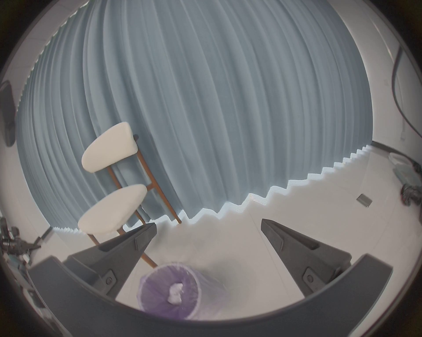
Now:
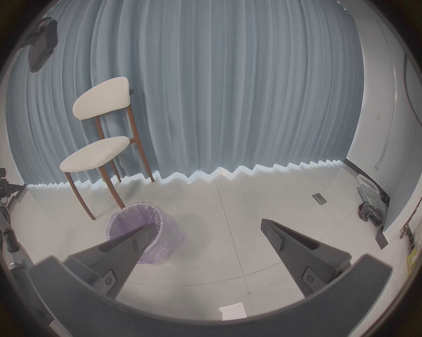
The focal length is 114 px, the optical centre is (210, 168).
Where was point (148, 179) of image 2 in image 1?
[175, 221]
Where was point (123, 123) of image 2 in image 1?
[138, 168]
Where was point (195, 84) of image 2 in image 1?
[202, 111]
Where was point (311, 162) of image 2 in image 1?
[344, 158]
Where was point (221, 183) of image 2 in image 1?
[255, 212]
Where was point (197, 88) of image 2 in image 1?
[205, 115]
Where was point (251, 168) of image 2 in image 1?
[285, 187]
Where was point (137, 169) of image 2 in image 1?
[162, 212]
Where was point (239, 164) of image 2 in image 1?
[270, 185]
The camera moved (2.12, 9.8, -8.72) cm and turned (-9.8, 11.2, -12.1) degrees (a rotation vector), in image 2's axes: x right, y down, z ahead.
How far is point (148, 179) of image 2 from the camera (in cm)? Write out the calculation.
In image 1: (175, 221)
Lens distortion: too large to triangulate
Depth by eye: about 94.0 cm
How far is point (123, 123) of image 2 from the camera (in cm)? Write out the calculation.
In image 1: (138, 168)
Lens distortion: too large to triangulate
Depth by eye: about 70.8 cm
